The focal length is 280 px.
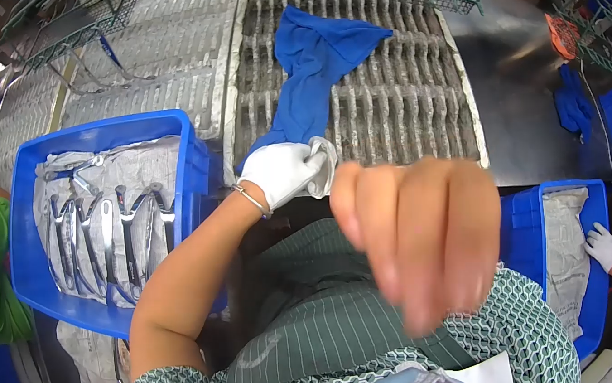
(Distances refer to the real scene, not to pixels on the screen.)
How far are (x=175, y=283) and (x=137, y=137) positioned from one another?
31.7 centimetres

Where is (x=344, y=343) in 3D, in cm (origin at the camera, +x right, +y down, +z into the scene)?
(3.4, 14.5, 23.6)

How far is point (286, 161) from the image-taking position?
1.099 ft

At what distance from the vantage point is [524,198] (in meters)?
0.504

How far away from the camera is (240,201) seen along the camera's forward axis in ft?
1.051

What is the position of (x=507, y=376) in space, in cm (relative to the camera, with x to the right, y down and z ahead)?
(14.3, 13.7, 12.9)

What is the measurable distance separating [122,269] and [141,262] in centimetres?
5.1

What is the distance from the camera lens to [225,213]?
318 millimetres

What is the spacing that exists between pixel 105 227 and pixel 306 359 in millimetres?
448

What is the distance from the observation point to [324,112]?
0.538 m

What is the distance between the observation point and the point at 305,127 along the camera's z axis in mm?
527

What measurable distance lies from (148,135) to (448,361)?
1.778ft

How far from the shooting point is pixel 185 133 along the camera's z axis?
1.241 ft

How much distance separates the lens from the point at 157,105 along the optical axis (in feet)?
1.852

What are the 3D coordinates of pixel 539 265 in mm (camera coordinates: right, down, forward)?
(494, 164, 427)

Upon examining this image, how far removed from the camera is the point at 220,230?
12.07 inches
